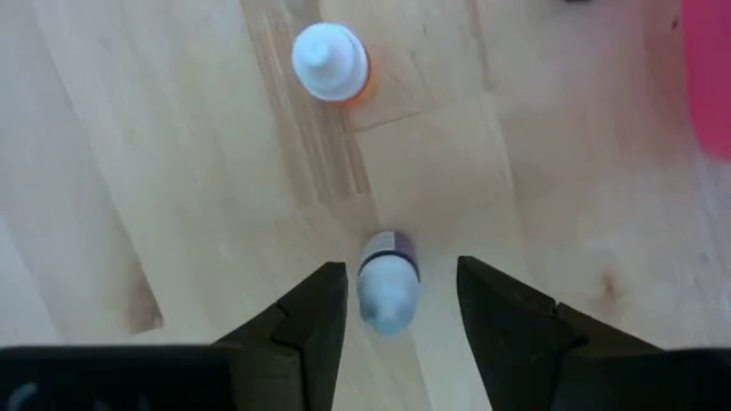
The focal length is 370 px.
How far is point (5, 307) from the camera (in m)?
0.15
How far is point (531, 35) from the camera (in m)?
0.11
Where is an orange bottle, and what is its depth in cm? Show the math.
Location: (331, 63)
Edges: (331, 23), (331, 102)
Apparent size = 102 - 23 = 79 px
True size ≈ 1.8 cm
Distance = focal length × true size / apparent size = 370 × 1.8 / 79 = 8.4 cm
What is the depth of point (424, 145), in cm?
12.3
